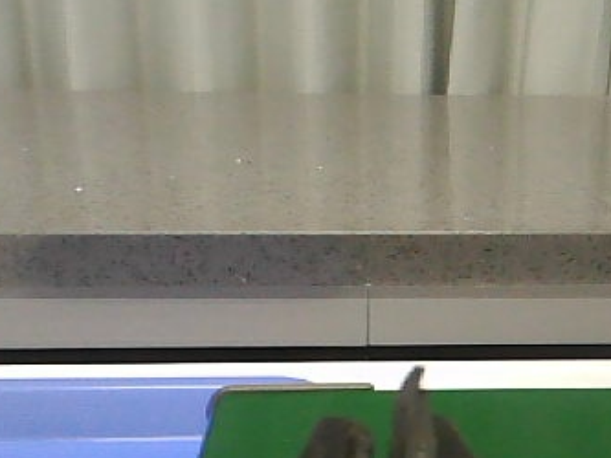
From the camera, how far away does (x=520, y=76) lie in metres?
1.193

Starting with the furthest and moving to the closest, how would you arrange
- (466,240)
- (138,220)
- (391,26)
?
1. (391,26)
2. (138,220)
3. (466,240)

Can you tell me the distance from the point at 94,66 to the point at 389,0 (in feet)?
1.308

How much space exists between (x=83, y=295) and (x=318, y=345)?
16.3 cm

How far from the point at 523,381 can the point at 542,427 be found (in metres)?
0.202

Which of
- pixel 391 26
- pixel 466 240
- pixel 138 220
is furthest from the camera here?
pixel 391 26

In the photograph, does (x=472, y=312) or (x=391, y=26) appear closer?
(x=472, y=312)

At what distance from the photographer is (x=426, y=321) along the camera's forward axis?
625 mm

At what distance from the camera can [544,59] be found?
46.33 inches

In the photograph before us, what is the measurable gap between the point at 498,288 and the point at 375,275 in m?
0.086

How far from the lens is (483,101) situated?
3.734ft

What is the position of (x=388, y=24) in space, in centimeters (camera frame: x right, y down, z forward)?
(10.8, -26.5, 117.5)

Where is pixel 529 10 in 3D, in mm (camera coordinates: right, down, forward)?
(290, -284, 1159)

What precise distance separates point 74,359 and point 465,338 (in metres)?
0.275

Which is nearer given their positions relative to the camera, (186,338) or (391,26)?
(186,338)

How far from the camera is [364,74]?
3.960 ft

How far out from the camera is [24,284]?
0.626 m

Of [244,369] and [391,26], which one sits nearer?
[244,369]

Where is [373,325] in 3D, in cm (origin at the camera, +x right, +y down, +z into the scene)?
(4.8, 6.8, 62.9)

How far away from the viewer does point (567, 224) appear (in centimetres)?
61.7

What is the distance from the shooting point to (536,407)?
1.364ft

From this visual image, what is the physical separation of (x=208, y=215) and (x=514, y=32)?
68.4cm

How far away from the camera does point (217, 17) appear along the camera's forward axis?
1184 millimetres
